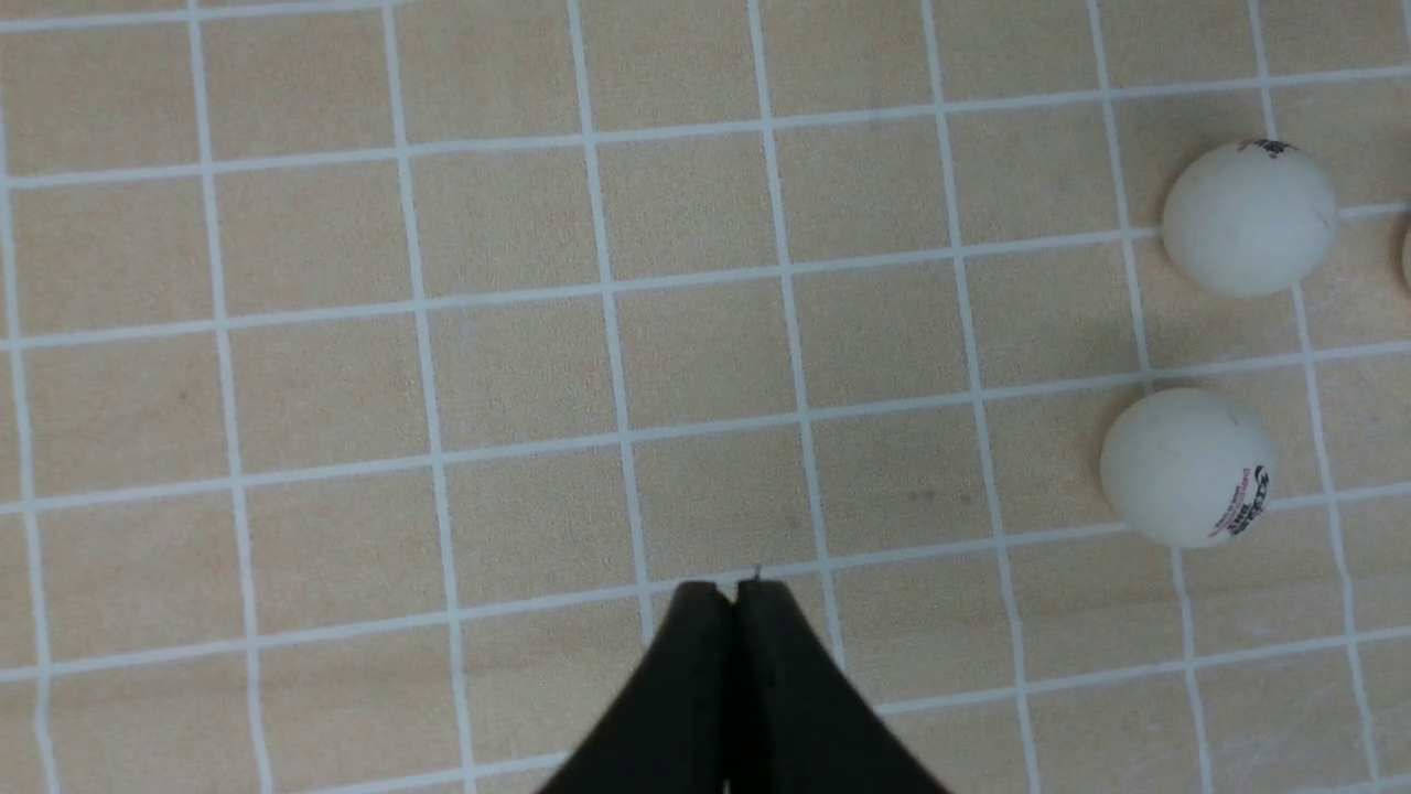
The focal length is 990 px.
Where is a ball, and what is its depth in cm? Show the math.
Pixel: (1187, 467)
Endpoints: (1157, 541), (1216, 393)
Apparent span = √((1216 − 1157)² + (541 − 393)²) = 159 px
Real span ≈ 3.8 cm
Distance from the camera = focal length × real span ÷ apparent span = 990 × 3.8 ÷ 159 = 23.7 cm
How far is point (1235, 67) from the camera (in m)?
0.28
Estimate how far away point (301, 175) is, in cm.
25.2
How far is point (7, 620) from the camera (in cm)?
23.7
